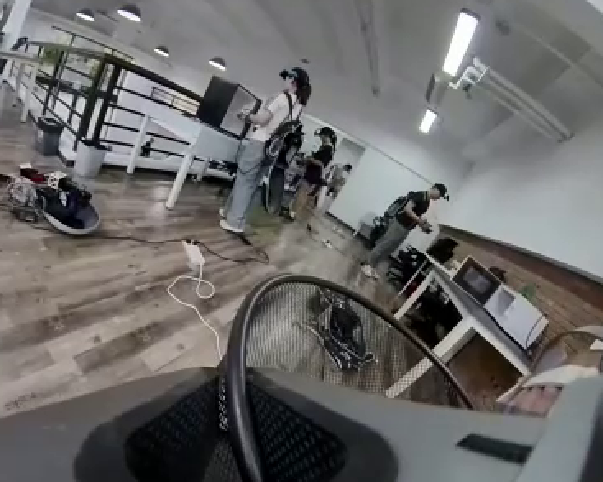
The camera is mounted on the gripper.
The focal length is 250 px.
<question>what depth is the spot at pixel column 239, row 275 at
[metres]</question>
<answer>1.75</answer>
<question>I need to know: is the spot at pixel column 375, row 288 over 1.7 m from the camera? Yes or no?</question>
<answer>Yes.</answer>
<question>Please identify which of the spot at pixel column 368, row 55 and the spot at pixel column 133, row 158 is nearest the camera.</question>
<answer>spot at pixel column 133, row 158</answer>
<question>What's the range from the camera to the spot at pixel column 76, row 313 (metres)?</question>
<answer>0.70</answer>
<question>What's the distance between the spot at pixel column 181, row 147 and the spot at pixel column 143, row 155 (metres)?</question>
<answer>0.64</answer>
